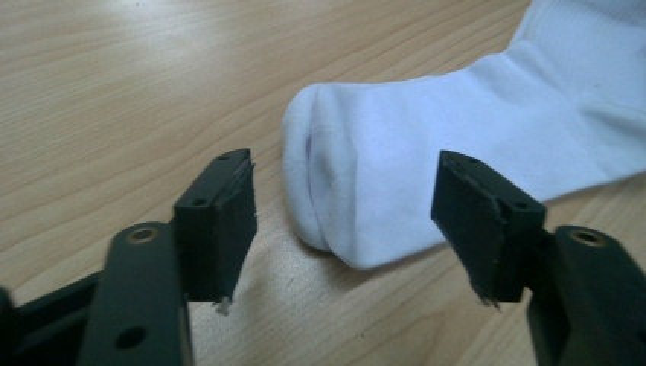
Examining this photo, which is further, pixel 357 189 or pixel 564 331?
pixel 357 189

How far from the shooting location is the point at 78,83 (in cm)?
17.0

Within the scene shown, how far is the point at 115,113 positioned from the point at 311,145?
0.334 feet

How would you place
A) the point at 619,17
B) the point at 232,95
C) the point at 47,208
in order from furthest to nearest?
the point at 619,17, the point at 232,95, the point at 47,208

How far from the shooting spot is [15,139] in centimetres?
15.0

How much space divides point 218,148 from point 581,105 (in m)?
0.186

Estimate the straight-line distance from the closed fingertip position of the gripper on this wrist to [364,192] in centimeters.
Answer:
2.8

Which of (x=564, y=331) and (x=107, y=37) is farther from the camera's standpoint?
(x=107, y=37)

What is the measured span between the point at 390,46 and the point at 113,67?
159mm

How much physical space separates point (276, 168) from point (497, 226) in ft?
0.326

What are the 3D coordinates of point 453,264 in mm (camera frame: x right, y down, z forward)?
(53, 33, 133)

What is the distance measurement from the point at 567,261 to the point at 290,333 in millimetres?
88

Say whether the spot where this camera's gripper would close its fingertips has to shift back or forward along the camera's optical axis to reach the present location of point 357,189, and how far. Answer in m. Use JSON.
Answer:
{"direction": "forward", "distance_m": 0.027}

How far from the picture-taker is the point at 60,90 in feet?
0.547

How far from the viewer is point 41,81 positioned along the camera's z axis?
0.169 meters

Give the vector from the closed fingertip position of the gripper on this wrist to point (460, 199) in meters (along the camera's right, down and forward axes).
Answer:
(0.027, -0.002, -0.024)

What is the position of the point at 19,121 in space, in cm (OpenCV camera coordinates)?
(-14.3, -2.9, 15.5)

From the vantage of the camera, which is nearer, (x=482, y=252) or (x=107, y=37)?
(x=482, y=252)

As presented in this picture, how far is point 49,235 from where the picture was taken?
5.06 inches

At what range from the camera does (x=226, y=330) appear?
116 mm

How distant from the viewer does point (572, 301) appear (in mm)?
57

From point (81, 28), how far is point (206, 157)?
12.5 centimetres

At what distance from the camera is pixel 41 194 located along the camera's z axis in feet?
0.450

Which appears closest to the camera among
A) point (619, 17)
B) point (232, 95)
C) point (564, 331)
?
point (564, 331)

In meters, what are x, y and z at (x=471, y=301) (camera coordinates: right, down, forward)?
(0.058, 0.046, 0.126)

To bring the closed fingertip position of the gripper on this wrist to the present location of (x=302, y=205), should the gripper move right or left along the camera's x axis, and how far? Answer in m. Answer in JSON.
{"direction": "left", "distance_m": 0.018}

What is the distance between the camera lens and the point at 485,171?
3.47 inches
